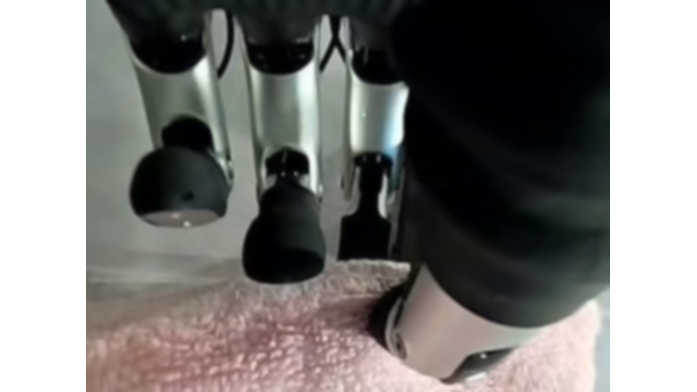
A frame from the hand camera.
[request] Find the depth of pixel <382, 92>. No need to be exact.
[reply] 14 centimeters.
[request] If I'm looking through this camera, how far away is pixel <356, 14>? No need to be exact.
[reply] 7 centimeters from the camera.
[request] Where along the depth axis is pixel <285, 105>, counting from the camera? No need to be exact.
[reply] 15 centimeters, roughly.
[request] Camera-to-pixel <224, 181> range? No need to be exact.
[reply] 13 centimeters.
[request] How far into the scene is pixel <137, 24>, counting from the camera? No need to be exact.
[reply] Around 10 centimeters.
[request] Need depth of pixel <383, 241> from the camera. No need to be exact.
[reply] Approximately 12 centimeters.
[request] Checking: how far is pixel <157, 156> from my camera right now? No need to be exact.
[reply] Depth: 13 centimeters.
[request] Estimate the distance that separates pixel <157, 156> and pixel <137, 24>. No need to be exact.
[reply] About 3 centimeters, straight-line.
